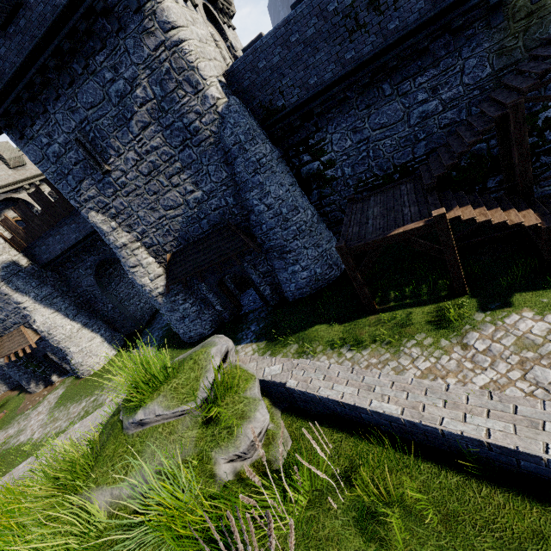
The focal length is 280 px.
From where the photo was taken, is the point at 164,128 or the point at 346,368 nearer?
the point at 346,368

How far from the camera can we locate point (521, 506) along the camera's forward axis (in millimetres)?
2377

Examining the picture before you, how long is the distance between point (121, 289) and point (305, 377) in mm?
23955

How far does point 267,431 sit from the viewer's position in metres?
4.16

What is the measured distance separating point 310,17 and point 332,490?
43.0ft

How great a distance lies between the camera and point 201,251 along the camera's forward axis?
14.2 meters

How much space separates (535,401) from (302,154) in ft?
41.3

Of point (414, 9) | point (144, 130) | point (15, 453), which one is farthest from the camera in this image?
point (15, 453)

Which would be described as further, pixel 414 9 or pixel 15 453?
pixel 15 453

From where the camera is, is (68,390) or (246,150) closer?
(246,150)

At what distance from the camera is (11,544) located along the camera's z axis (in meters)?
3.86

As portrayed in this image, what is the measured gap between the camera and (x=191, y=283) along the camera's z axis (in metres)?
16.1

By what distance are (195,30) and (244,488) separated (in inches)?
558

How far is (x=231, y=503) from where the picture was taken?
3203 mm

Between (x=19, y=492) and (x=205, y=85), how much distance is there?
1246cm

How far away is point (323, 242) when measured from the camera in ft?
43.3

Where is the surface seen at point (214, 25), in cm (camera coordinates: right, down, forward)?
(-311, -1283, 1413)

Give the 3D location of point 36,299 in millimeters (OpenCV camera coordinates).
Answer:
(-17357, 1720, 20016)

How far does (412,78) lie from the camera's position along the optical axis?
33.4ft

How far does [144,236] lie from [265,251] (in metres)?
6.60

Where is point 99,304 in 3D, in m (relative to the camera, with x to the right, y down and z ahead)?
(-14.87, 2.44, 23.27)

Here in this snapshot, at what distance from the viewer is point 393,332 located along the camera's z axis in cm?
960

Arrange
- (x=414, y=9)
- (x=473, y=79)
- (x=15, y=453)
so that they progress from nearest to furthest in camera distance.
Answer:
(x=414, y=9), (x=473, y=79), (x=15, y=453)
